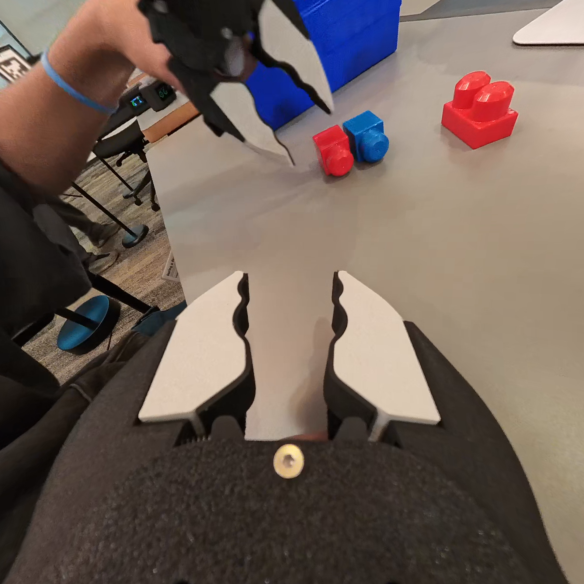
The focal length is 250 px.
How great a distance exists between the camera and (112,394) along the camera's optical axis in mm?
65

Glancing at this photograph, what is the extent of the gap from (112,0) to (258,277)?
25.8 cm

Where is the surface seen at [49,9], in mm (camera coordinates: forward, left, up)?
(2919, 2893, 3364)

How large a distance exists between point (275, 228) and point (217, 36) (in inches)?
5.98

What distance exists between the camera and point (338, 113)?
364 millimetres

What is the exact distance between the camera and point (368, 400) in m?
0.065

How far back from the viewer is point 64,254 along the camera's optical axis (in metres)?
0.356

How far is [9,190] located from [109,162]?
4034 millimetres

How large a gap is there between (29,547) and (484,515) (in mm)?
78

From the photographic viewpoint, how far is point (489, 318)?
0.485 ft

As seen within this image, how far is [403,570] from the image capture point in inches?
1.46

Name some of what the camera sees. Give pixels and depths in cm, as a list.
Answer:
- blue box [347,47]: 37.4 cm

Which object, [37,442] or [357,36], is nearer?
[37,442]

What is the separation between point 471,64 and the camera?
1.012 ft

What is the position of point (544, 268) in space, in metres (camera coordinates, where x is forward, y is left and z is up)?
(0.152, -0.157, 0.014)

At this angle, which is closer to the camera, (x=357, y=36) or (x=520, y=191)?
(x=520, y=191)

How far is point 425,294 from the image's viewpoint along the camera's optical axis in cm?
17.0

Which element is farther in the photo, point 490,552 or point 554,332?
point 554,332
